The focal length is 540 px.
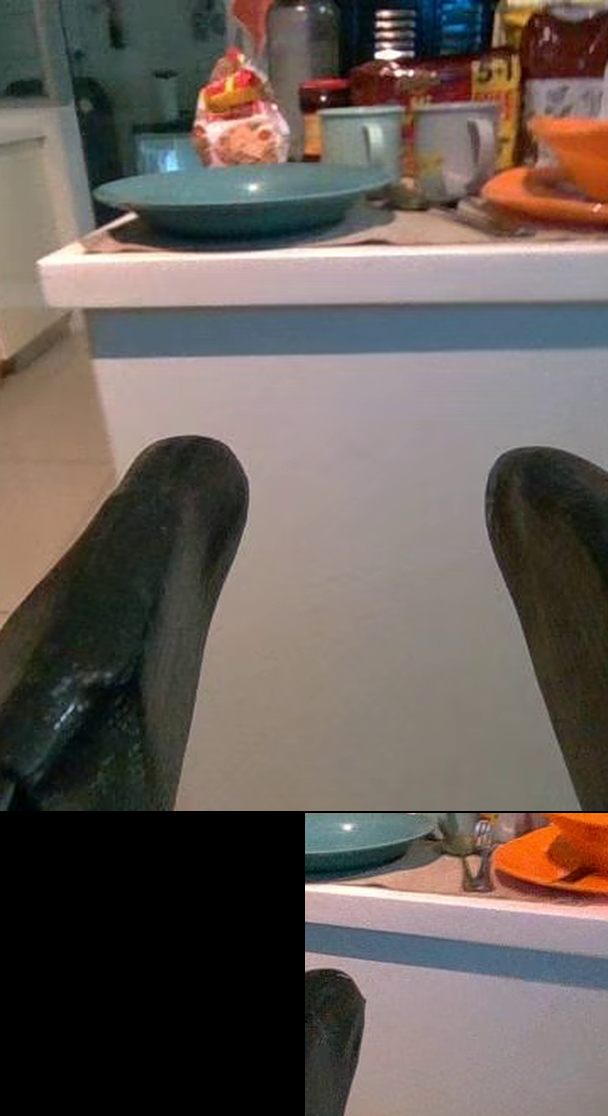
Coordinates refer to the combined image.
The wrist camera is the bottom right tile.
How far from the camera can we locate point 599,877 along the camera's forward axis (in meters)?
0.480

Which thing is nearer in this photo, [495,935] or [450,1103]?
[495,935]

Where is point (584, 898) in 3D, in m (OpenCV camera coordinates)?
(0.106, -0.054, 0.446)

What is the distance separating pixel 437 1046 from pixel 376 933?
13.0 cm

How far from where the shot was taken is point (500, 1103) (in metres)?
0.545

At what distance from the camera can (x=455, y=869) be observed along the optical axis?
545 millimetres

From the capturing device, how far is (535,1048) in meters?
0.501

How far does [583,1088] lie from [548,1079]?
1.29 inches

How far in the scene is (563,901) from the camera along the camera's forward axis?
442 millimetres

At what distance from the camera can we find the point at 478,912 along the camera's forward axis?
44.4 centimetres

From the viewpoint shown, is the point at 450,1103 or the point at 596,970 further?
the point at 450,1103

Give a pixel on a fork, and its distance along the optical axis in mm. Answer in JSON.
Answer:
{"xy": [478, 881], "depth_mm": 497}

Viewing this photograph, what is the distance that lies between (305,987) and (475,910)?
14.13 inches

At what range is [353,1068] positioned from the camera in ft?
0.331

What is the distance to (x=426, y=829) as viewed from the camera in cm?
57.7

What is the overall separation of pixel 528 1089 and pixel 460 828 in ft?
1.038

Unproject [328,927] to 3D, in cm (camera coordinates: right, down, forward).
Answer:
(-12.4, -3.5, 52.6)
